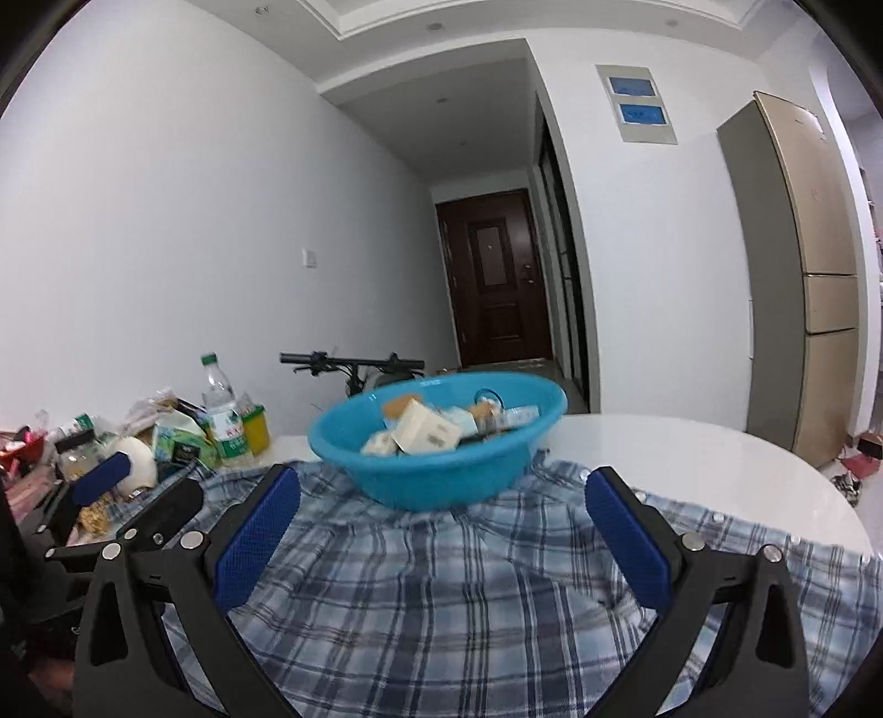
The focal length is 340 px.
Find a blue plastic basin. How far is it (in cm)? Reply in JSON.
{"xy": [441, 470], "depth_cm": 31.8}
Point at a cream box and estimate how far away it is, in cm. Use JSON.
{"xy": [425, 434], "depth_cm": 39.6}
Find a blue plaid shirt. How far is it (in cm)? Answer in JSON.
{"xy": [469, 597], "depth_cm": 22.1}
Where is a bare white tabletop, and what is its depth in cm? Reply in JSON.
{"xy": [717, 453], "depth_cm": 33.3}
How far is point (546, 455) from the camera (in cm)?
45.1
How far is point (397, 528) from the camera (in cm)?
32.8
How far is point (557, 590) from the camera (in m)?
0.200
